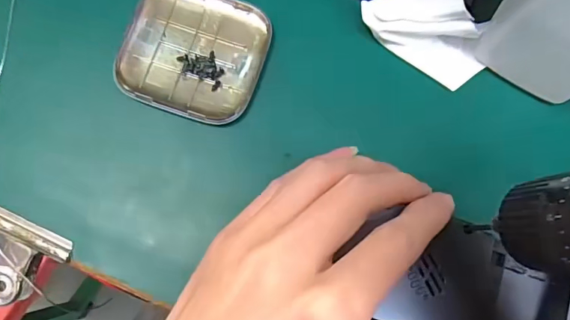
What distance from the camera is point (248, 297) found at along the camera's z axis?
0.487 ft

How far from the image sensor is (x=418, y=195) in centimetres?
19.4

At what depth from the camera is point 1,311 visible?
44.0 centimetres

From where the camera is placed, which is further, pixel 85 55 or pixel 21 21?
pixel 85 55

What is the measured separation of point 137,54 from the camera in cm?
22.4

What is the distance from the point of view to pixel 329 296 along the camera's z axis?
13.7 centimetres

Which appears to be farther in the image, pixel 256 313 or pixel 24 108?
pixel 24 108

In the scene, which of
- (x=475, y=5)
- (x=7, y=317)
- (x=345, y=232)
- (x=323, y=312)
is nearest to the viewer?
(x=323, y=312)

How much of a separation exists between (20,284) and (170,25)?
15.5cm

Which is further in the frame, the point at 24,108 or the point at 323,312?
the point at 24,108

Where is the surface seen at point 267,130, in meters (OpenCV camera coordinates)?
(-0.014, -0.023, 0.332)

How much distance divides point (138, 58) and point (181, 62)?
2.2cm

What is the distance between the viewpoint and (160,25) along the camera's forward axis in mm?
229

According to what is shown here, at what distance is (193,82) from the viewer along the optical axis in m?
0.225

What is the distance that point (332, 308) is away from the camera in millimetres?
134

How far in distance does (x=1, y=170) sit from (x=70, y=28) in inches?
3.39

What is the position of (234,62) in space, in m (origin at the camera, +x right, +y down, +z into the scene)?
(-0.027, -0.052, 0.229)

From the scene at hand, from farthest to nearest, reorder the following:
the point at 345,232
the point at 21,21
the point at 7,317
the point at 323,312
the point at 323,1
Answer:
the point at 7,317
the point at 323,1
the point at 21,21
the point at 345,232
the point at 323,312

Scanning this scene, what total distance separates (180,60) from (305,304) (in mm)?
150

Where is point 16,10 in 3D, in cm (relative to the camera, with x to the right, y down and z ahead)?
(-13.3, -7.4, 20.9)

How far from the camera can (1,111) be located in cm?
21.5

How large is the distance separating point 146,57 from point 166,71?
1.3 cm

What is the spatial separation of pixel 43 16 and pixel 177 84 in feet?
0.254
